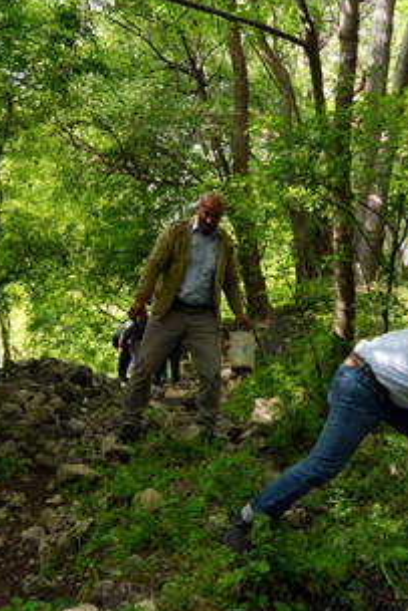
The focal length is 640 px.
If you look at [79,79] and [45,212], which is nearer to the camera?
[79,79]

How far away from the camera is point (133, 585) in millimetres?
3383

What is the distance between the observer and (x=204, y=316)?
203 inches

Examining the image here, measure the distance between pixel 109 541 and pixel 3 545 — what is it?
667mm

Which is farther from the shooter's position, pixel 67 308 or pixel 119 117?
pixel 67 308

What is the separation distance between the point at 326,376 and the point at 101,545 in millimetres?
2869

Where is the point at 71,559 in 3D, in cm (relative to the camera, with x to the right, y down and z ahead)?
(-77, 149, 372)

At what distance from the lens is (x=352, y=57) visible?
5.46m

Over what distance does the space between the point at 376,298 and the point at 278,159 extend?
1735mm

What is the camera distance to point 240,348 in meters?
7.17

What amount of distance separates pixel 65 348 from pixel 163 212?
3404mm

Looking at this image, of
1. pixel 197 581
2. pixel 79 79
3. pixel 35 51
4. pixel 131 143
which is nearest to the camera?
pixel 197 581

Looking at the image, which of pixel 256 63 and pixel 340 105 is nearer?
pixel 340 105

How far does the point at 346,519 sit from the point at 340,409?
3.28 feet

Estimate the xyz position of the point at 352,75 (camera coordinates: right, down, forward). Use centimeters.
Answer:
(120, -185, 524)

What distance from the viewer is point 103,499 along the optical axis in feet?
14.1

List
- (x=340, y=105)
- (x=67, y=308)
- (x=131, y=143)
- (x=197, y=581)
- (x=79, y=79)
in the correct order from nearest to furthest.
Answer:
(x=197, y=581) < (x=340, y=105) < (x=79, y=79) < (x=131, y=143) < (x=67, y=308)

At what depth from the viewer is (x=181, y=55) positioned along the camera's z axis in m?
10.5

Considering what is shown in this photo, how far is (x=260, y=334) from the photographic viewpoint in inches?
350

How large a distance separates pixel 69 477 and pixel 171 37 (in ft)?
24.2

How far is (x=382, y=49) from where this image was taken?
7.12m

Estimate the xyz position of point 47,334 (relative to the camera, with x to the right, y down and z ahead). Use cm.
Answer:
(-269, 52, 1120)

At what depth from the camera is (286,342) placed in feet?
26.5
